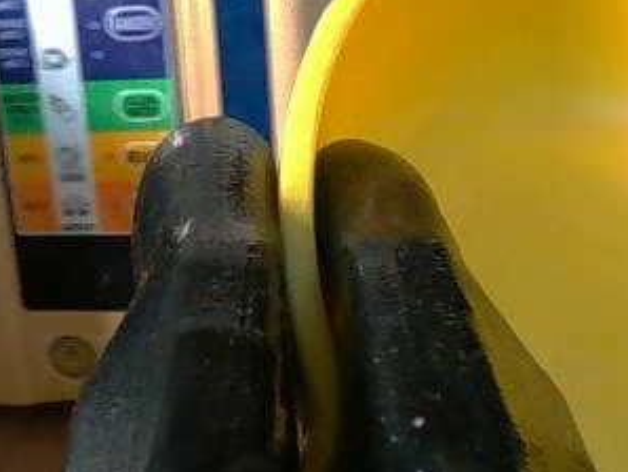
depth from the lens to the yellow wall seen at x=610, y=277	14.8 cm
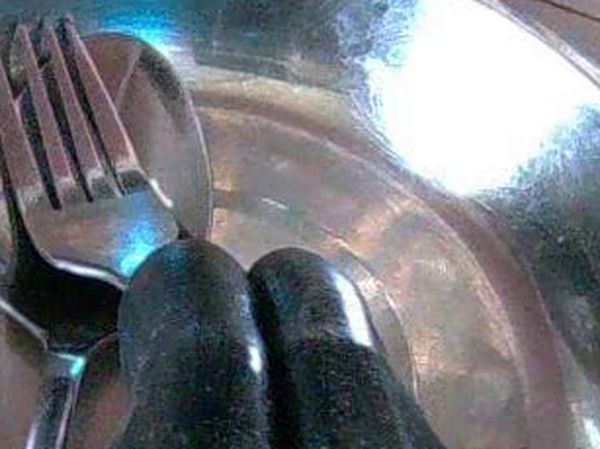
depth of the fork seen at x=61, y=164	12.3 cm
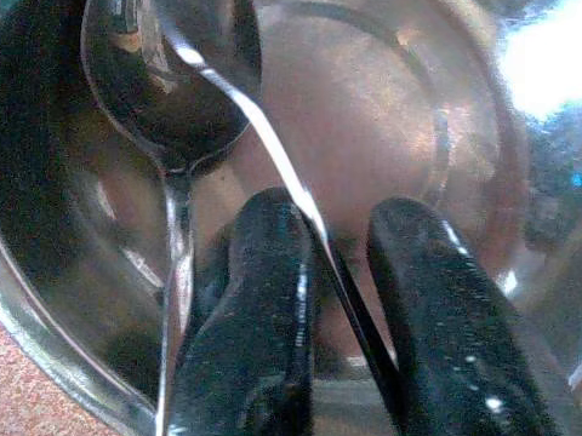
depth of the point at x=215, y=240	9.4 cm
